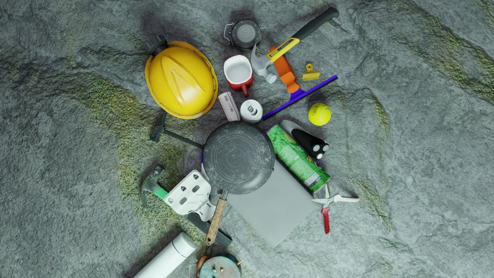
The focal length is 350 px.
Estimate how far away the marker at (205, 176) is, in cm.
106.6
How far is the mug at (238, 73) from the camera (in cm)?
104.2
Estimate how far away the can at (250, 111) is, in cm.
101.9
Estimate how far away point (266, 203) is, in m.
0.970
